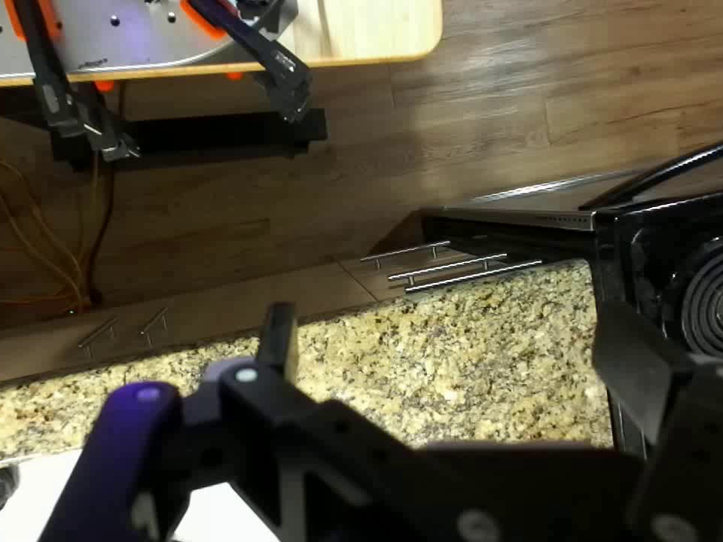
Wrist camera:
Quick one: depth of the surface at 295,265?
1482 millimetres from the camera.
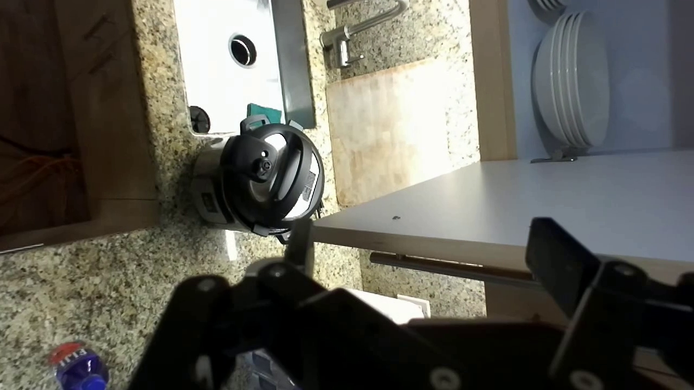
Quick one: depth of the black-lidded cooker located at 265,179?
760 millimetres from the camera.
